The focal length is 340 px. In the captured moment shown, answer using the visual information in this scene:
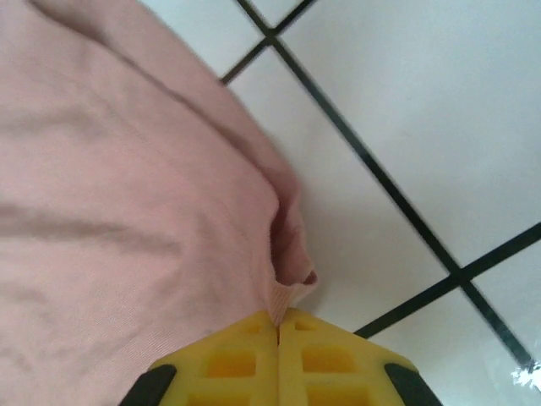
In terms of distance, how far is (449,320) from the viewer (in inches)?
3.82

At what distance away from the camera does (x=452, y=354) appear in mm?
97

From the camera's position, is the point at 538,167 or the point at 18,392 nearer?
the point at 538,167

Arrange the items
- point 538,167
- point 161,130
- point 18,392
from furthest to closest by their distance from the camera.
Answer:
point 18,392 > point 161,130 > point 538,167

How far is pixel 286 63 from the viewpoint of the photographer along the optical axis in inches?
4.54

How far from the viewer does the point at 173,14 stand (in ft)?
0.433

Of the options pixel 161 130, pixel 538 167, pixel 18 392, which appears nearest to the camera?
pixel 538 167

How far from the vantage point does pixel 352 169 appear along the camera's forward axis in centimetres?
10.7

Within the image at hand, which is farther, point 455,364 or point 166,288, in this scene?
point 166,288

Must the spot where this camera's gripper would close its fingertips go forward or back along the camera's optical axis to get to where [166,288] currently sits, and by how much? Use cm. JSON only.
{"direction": "forward", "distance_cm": 3.6}

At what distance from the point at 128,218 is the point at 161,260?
2.3 cm

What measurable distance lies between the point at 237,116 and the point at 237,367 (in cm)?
8.4

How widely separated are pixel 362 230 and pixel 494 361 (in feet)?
0.168

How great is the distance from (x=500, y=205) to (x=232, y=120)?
89 millimetres

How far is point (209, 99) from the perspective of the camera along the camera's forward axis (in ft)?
0.410

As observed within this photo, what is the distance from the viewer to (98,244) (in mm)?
139

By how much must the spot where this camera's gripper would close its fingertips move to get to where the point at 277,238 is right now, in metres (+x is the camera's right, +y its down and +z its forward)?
(0.000, -0.023, 0.021)

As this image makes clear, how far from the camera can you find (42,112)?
14.7 cm

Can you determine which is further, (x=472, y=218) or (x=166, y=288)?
(x=166, y=288)

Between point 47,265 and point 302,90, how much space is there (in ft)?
0.437

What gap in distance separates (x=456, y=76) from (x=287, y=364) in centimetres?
9.1

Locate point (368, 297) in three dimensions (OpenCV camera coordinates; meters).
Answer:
(0.031, 0.029, 0.105)

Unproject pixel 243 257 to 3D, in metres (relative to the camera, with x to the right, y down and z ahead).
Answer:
(-0.010, 0.018, 0.120)

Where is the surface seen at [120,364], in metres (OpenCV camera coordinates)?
(-0.062, 0.065, 0.136)

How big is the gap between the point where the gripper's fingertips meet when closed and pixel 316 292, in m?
0.023

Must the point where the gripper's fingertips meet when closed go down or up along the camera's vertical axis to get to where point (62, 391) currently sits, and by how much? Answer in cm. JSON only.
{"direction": "down", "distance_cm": 4.9}

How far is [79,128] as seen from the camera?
0.463ft
